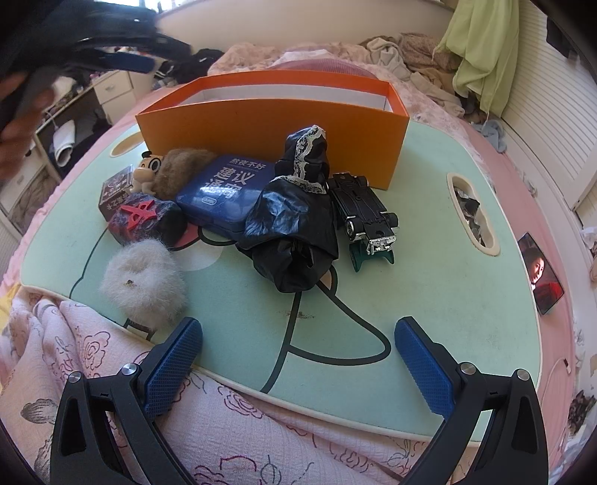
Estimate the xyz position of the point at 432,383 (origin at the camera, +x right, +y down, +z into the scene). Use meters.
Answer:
(0.047, 0.045, 0.060)

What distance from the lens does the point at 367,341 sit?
0.325ft

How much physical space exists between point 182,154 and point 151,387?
0.141m

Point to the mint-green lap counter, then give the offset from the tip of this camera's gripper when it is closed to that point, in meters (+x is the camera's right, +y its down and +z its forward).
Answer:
[429,269], offset (0.078, -0.027, -0.008)

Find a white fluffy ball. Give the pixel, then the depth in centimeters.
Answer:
(143, 282), 8.9 centimeters

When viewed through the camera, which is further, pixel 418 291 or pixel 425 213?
pixel 425 213

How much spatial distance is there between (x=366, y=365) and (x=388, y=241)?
58mm

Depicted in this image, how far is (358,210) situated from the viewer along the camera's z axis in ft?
0.370

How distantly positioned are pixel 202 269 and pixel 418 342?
0.367ft

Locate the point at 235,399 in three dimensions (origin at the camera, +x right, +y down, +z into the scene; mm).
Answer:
(-25, 60, 79)

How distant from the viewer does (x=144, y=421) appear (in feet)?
0.117

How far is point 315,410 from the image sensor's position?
8.1cm

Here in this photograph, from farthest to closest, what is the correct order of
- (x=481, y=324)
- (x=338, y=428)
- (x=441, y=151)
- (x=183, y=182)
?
(x=441, y=151)
(x=183, y=182)
(x=481, y=324)
(x=338, y=428)

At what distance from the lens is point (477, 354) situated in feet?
0.293

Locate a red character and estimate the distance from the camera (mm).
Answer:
(143,218), 110 mm

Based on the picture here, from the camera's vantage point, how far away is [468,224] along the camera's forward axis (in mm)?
142

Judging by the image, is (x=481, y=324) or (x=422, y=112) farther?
(x=422, y=112)

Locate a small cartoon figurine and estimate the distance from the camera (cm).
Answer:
[147,174], 13.3 cm

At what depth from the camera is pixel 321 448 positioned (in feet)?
0.238

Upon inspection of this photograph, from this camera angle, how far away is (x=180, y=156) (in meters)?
0.132

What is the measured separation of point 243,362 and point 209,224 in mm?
79
